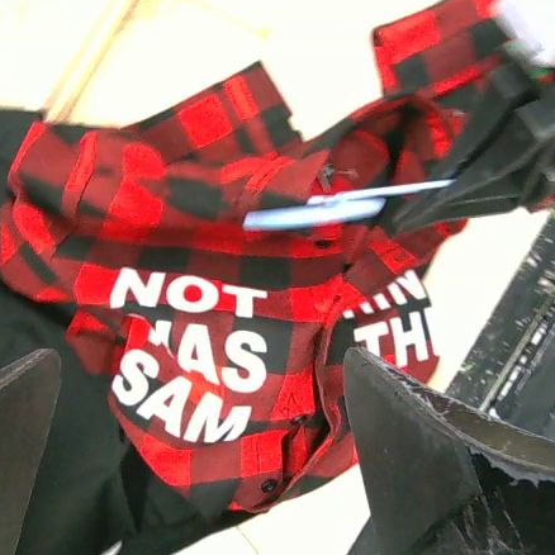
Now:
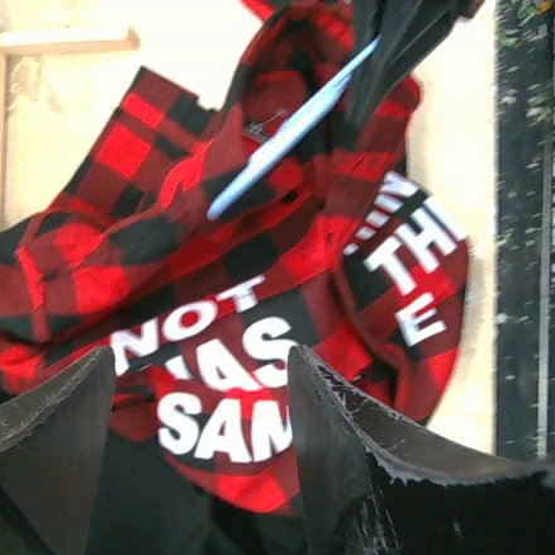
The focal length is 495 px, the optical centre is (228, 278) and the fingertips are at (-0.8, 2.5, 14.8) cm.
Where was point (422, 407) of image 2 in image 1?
[333, 468]
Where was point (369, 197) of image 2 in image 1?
[385, 283]
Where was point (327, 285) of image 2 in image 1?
[315, 334]
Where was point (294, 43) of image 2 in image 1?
[399, 123]
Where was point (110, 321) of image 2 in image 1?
[126, 252]
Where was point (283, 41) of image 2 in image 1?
[391, 115]
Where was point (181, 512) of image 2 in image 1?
[99, 447]
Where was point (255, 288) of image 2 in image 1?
[256, 301]
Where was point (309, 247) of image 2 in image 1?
[317, 296]
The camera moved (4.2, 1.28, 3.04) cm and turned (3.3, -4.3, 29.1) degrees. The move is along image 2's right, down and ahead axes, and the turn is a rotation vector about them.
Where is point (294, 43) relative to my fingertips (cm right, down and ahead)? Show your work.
Same point in image 1: (399, 123)
Lens distortion: small
Without the rotation = (399, 123) rotated by (-3.3, 4.3, -29.1) degrees = (345, 77)
Shift in x = 345 - 294 = 51 px
Pixels from centre = 345 - 228 = 117 px
Depth = (focal length · move right - pixels from centre · move ahead) / shift = (495 · 4.2 - 117 · 3.04) / 51 = (2079 - 355.68) / 51 = 1723.32 / 51 = 33.8 cm
Right of the camera = (x - centre x) · depth / focal length = (294 - 228) · 33.8 / 495 = 4.5 cm
Down from the camera = (y - centre y) · depth / focal length = (43 - 278) · 33.8 / 495 = -16.0 cm
Offset = (right, down, depth) - fingertips = (4.5, -16.0, 33.8) - (-0.8, 2.5, 14.8) = (5.3, -18.5, 19.0) cm
If I closed now, would that point be between the fingertips? no
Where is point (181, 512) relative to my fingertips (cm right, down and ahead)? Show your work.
Same point in image 1: (99, 447)
Lens distortion: small
Without the rotation = (99, 447) rotated by (-3.3, 4.3, -29.1) degrees = (240, 510)
Shift in x = 240 - 181 = 59 px
Pixels from centre = 240 - 228 = 12 px
Depth = (focal length · move right - pixels from centre · move ahead) / shift = (495 · 4.2 - 12 · 3.04) / 59 = (2079 - 36.48) / 59 = 2042.52 / 59 = 34.6 cm
Right of the camera = (x - centre x) · depth / focal length = (181 - 228) · 34.6 / 495 = -3.3 cm
Down from the camera = (y - centre y) · depth / focal length = (512 - 278) · 34.6 / 495 = 16.4 cm
Offset = (right, down, depth) - fingertips = (-3.3, 16.4, 34.6) - (-0.8, 2.5, 14.8) = (-2.5, 13.9, 19.8) cm
If I closed now, would that point be between the fingertips? no
